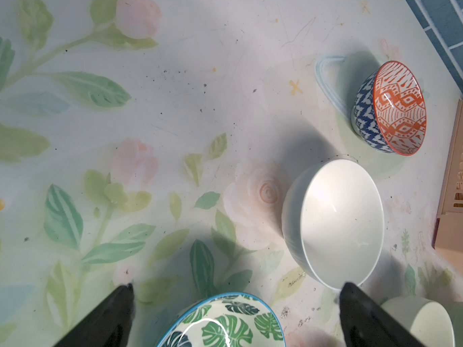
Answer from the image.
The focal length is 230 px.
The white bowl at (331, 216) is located 0.223m from the end effector's fingertips.
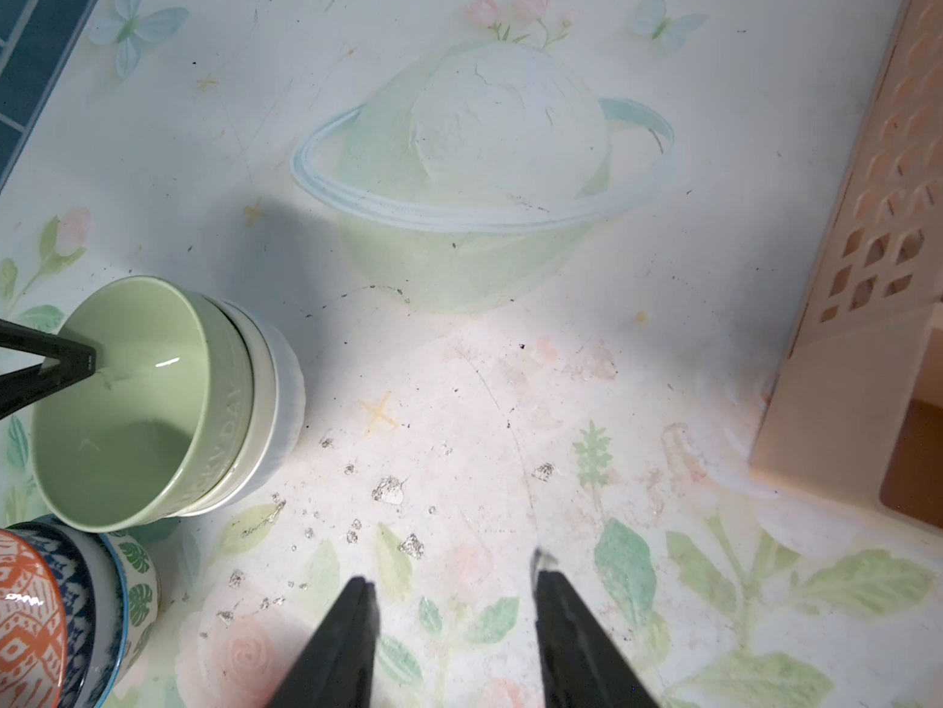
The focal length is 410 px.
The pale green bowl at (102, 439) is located 0.229m from the end effector's fingertips.
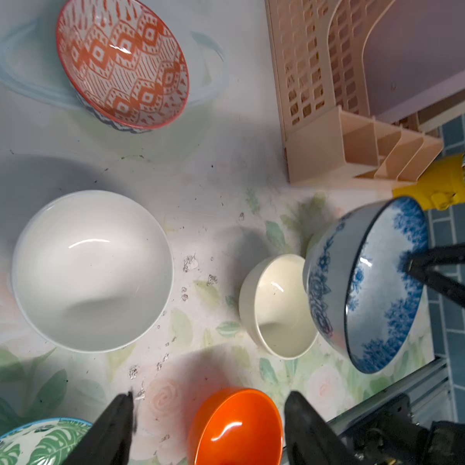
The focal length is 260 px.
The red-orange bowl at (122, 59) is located 0.315m from the end effector's fingertips.
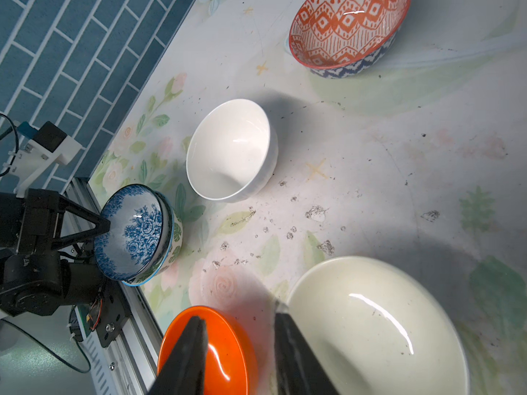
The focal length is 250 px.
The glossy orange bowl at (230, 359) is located 0.218m from the end effector's fingertips.
